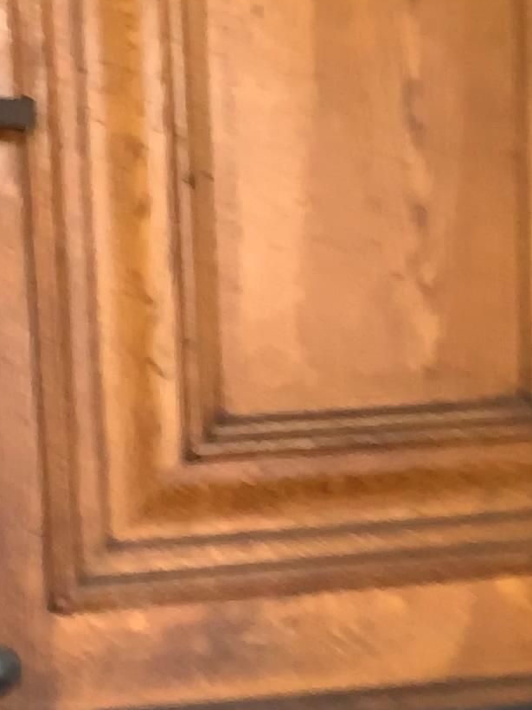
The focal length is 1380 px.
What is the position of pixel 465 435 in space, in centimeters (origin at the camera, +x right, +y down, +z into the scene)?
(26, 10, 179)

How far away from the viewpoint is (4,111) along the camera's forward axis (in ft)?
5.40

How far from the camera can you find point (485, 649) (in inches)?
71.5

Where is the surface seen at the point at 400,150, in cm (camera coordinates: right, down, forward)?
(17, -26, 176)

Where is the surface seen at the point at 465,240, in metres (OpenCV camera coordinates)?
(0.25, -0.14, 1.78)

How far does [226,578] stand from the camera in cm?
173

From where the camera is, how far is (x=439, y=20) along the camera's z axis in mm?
1763

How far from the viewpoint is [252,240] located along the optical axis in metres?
1.72

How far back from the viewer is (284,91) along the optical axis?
1.72 meters

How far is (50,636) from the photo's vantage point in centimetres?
169

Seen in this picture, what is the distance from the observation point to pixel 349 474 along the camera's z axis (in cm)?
176

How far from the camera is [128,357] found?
1.70 m
